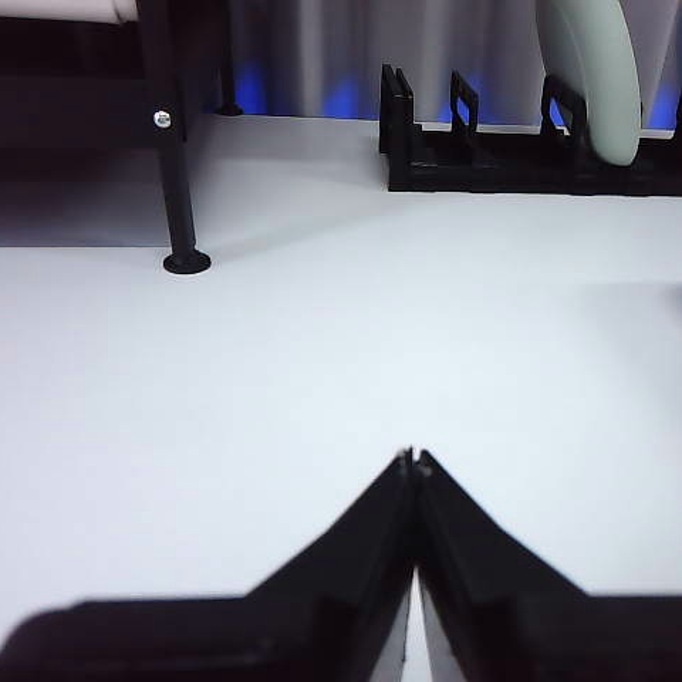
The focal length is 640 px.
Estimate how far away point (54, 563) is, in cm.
22.3
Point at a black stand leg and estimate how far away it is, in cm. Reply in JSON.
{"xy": [186, 262], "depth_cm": 39.6}
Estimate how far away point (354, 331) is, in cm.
35.8
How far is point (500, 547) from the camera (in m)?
0.09
